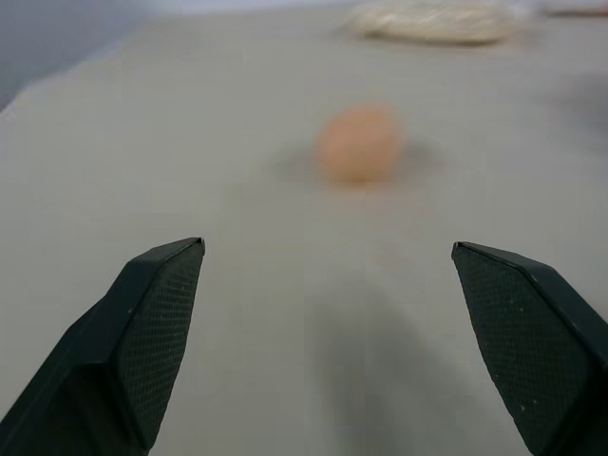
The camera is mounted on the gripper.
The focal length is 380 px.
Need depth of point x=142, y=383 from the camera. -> ~6.5 centimetres.
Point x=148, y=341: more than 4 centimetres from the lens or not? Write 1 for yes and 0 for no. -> 1
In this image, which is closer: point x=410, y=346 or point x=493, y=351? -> Point x=493, y=351.
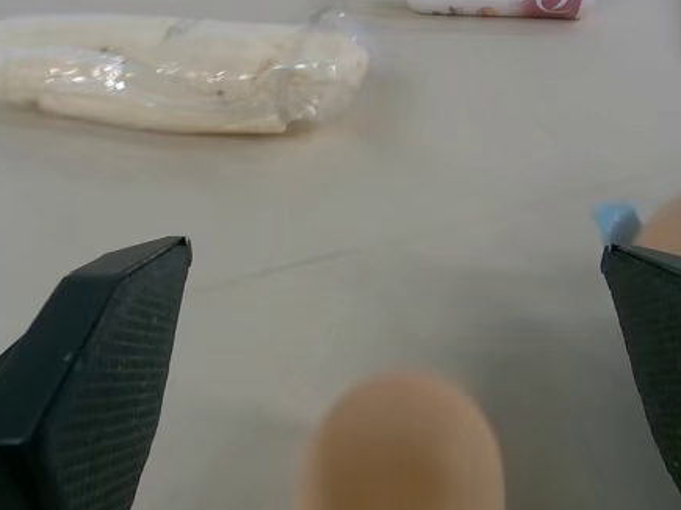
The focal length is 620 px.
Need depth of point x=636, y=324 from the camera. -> ~9.1 centimetres.
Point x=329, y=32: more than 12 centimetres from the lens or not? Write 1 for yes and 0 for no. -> 1
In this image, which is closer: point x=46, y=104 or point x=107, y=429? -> Point x=107, y=429.
